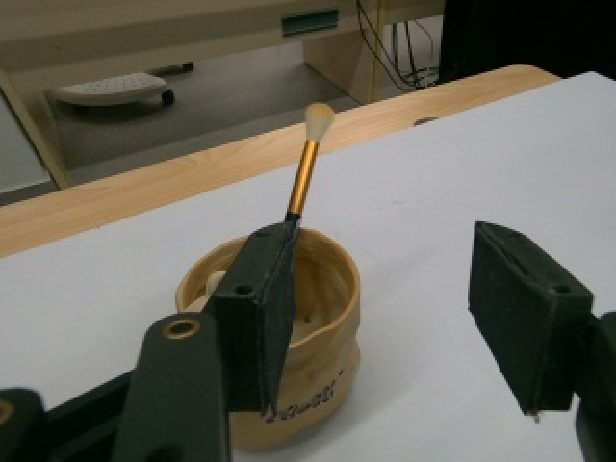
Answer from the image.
Operator: What is the depth value of the point at <478, 401>, in cm? No need to be exact. Reply in plain English.
Robot: About 21 centimetres from the camera.
Operator: What is the depth value of the point at <116, 18>, in cm? No need to be exact. Reply in plain English.
Robot: About 117 centimetres from the camera.
Operator: What is the depth value of the point at <568, 339>, in cm? No need to be exact. Reply in plain English.
Robot: About 7 centimetres from the camera.
Operator: What is the depth value of the point at <332, 328>, in cm? No need to be exact. Reply in plain English.
Robot: About 16 centimetres from the camera.
Operator: What is the depth value of the point at <274, 58>, in cm? No need to be exact. Reply in plain English.
Robot: About 215 centimetres from the camera.
Operator: What is the depth value of the point at <270, 345>, in cm? No need to be exact. Reply in plain English.
Robot: About 8 centimetres from the camera.
Operator: The point at <478, 401> to the point at <568, 339>, how far, in cm? No need to be exact. Reply in plain English.
Robot: Straight line: 17 centimetres.
Operator: Can you tell how far the point at <264, 297> is from the camera, in cm? No need to be exact. Reply in plain English.
Robot: Somewhere near 8 centimetres.
